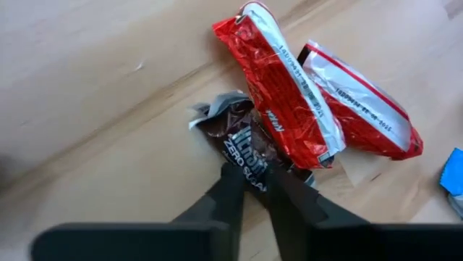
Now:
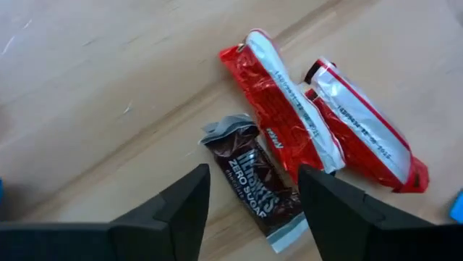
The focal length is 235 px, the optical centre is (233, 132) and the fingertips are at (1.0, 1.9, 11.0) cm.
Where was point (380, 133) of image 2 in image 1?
[380, 108]
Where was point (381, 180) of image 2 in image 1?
[385, 152]
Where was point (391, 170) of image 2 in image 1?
[393, 141]
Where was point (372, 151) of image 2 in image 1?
[374, 127]
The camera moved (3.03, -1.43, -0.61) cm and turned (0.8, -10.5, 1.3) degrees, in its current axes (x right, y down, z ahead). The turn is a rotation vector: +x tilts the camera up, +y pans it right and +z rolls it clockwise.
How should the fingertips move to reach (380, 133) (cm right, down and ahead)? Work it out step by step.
Same point in image 1: (380, 108)
Lens distortion: small
Corrected for the turn = (380, 108) rotated by (-0.8, 10.5, -1.3) degrees = (448, 104)
Shift in x = 448 - 380 = 68 px
Pixels from centre = 448 - 233 = 215 px
Depth = (focal length · move right - pixels from centre · move ahead) / shift = (235 · 3.03 - 215 · (-0.61)) / 68 = (712.05 - (-131.15)) / 68 = 843.2 / 68 = 12.4 cm
Right of the camera = (x - centre x) · depth / focal length = (380 - 233) · 12.4 / 235 = 7.8 cm
Down from the camera = (y - centre y) · depth / focal length = (133 - 132) · 12.4 / 235 = 0.1 cm
From the fingertips = (right, down, depth) - fingertips = (7.8, 0.1, 12.4) - (1.0, 1.9, 11.0) = (6.8, -1.8, 1.4) cm
Between the fingers? no
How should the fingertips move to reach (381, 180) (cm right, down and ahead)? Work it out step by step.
Same point in image 1: (385, 152)
Lens distortion: small
Corrected for the turn = (385, 152) rotated by (-0.8, 10.5, -1.3) degrees = (456, 154)
Shift in x = 456 - 381 = 75 px
Pixels from centre = 456 - 233 = 223 px
Depth = (focal length · move right - pixels from centre · move ahead) / shift = (235 · 3.03 - 223 · (-0.61)) / 75 = (712.05 - (-136.03)) / 75 = 848.08 / 75 = 11.3 cm
Right of the camera = (x - centre x) · depth / focal length = (381 - 233) · 11.3 / 235 = 7.1 cm
Down from the camera = (y - centre y) · depth / focal length = (180 - 132) · 11.3 / 235 = 2.3 cm
From the fingertips = (right, down, depth) - fingertips = (7.1, 2.3, 11.3) - (1.0, 1.9, 11.0) = (6.1, 0.4, 0.3) cm
Between the fingers? no
